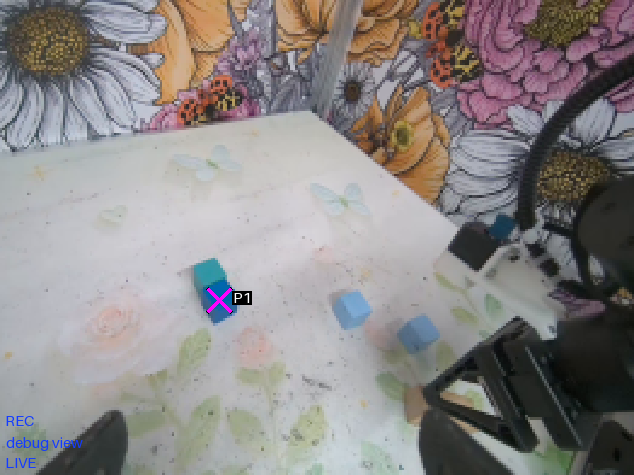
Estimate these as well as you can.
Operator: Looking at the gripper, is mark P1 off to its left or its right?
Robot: Left
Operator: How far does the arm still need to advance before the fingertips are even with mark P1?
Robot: 21.3 cm
